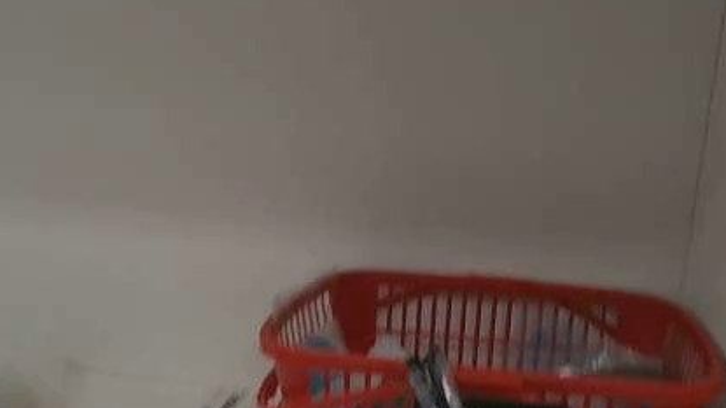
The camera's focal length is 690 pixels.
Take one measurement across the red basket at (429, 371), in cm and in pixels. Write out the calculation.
True size: about 22.1 cm
Endpoints: (267, 352), (705, 405)
Size in pixels = sqrt((705 - 267)^2 + (405 - 352)^2) = 441 px
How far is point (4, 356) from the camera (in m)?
0.619
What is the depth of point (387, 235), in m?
0.517
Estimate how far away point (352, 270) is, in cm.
50.6
